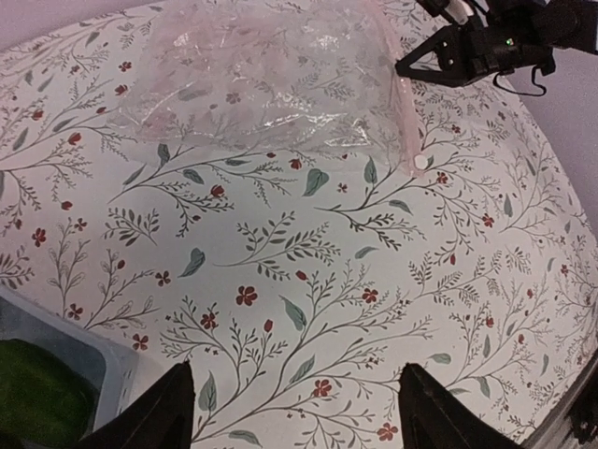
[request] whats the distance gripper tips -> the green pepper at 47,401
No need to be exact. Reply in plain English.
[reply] The green pepper at 47,401 is located 7 inches from the end effector's fingertips.
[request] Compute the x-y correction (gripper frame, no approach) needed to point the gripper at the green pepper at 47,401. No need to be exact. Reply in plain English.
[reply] To center the green pepper at 47,401 on the tool axis, the gripper moves 6 inches to the left and 3 inches down.
